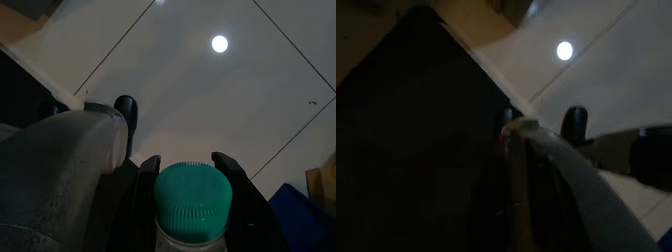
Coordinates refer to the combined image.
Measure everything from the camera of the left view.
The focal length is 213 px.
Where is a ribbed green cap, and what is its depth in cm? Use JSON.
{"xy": [193, 201], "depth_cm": 6.6}
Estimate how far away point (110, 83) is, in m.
0.599
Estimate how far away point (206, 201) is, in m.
0.066
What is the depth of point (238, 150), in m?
0.630
